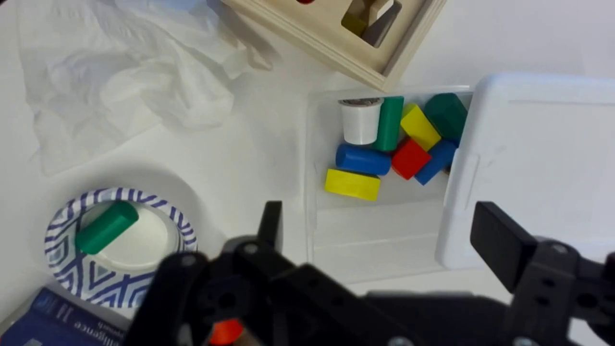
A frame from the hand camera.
How far from pixel column 272, row 209 is pixel column 105, row 233 (cm)? Round it. Just the number.
30
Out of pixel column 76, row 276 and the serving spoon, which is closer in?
Not in this picture
Is the lid farther from the camera than pixel column 283, row 109, or is it the other way around?
pixel column 283, row 109
